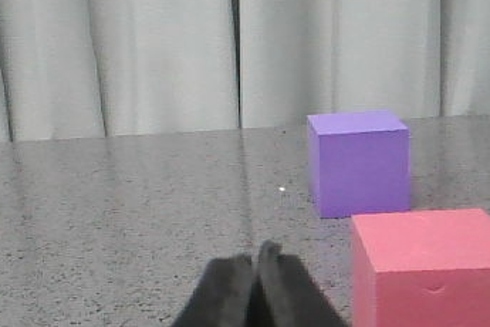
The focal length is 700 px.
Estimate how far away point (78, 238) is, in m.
0.468
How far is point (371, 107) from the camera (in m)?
0.732
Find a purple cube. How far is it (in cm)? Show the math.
Position in the image: (357, 149)
Edge pixels: (310, 166), (408, 161)
Apparent size = √((408 − 310)² + (166 − 161)²) = 98 px
True size ≈ 6.5 cm
Depth = focal length × true size / apparent size = 700 × 6.5 / 98 = 46.4 cm
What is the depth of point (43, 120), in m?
0.721
